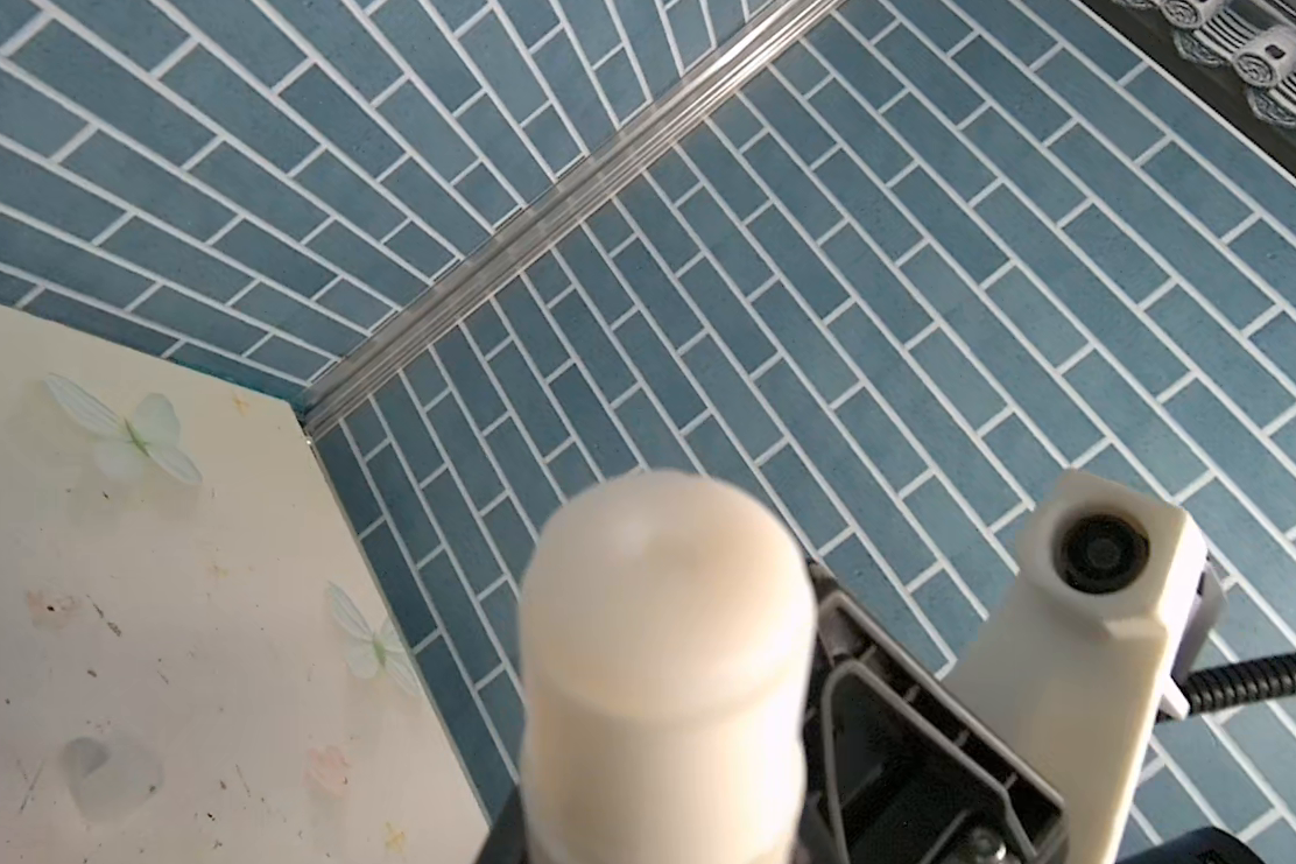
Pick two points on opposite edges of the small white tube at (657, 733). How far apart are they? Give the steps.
Real size ≈ 2.3 cm
Edges: (525, 733), (800, 733)
Size in the image = 800 - 525 = 275 px
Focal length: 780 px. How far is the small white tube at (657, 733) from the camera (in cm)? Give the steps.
Depth = focal length × real size / size in the image = 780 × 2.3 / 275 = 6.5 cm
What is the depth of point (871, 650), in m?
0.140
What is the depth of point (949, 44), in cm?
76.0
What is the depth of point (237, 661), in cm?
50.3
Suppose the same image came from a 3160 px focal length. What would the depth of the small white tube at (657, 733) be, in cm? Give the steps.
Depth = focal length × real size / size in the image = 3160 × 2.3 / 275 = 26.4 cm
